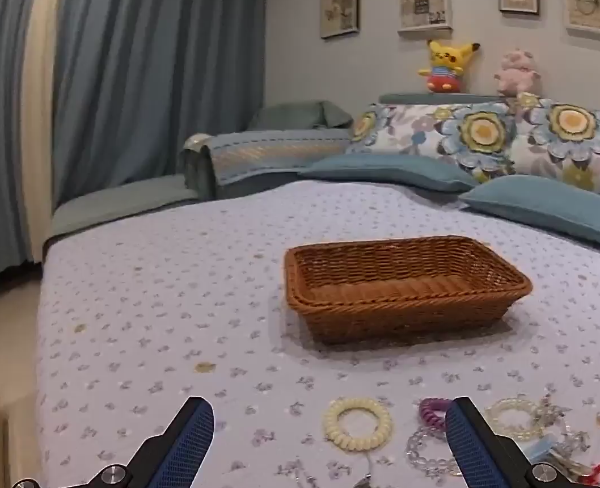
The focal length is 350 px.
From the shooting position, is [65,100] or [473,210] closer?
[473,210]

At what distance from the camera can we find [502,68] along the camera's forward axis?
1.117 metres

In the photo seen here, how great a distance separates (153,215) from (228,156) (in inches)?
14.97

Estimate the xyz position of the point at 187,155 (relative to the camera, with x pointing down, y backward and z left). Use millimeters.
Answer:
(-419, -1522, 512)

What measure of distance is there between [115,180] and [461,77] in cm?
208.8

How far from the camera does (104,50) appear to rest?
69.27 inches

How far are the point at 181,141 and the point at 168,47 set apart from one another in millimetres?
702

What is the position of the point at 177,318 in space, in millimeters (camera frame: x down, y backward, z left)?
(90, -425, 158)

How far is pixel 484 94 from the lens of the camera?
1.275 m

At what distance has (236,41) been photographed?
7.558ft

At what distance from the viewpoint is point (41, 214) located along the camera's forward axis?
1.685 metres

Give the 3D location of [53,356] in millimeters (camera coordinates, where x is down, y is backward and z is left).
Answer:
(120, -339, 309)

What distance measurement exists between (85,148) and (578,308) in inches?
95.49

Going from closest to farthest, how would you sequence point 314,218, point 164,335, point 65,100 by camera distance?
point 164,335, point 314,218, point 65,100

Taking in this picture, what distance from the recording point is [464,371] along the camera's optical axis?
304 mm

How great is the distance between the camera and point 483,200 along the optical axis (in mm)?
848

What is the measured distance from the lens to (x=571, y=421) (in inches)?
8.11

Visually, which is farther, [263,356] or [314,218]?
[314,218]

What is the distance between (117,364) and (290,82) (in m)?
2.341

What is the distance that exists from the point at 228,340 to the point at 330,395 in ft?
0.466

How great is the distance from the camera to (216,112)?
239.8 centimetres

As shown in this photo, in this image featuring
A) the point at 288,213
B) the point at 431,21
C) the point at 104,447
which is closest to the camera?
the point at 104,447

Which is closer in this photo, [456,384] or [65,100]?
[456,384]
